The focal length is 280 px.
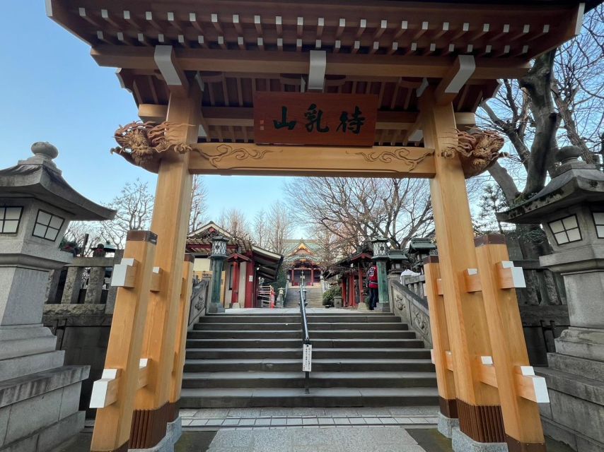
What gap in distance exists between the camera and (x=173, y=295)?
2779 millimetres

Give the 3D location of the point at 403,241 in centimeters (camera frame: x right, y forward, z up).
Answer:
(587, 1595, -92)

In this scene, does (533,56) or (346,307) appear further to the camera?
(346,307)

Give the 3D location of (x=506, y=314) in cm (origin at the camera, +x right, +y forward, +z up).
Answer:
(169, 229, -74)

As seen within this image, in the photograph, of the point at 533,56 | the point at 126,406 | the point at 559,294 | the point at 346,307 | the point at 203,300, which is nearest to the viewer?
the point at 126,406

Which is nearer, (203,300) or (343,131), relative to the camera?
(343,131)

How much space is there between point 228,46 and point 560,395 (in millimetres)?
5107

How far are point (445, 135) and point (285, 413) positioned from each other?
14.2ft

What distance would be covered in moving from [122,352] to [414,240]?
9.56 meters

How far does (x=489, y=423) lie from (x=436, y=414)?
63.1 inches

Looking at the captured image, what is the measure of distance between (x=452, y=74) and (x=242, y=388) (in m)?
5.46

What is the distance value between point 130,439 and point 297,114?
361 centimetres

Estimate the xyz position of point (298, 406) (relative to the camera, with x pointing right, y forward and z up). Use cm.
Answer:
(-6, 430, -282)

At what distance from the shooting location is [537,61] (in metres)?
6.56

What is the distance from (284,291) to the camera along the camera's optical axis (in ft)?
88.1

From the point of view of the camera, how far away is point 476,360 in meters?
2.70

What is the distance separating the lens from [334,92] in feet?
11.7

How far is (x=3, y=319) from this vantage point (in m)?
2.75

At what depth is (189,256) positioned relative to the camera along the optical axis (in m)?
3.44

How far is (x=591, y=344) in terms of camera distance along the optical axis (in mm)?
2869

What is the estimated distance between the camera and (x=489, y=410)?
257cm

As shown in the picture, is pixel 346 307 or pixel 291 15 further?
pixel 346 307

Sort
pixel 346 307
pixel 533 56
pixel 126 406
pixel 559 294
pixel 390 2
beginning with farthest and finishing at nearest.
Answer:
1. pixel 346 307
2. pixel 559 294
3. pixel 533 56
4. pixel 390 2
5. pixel 126 406
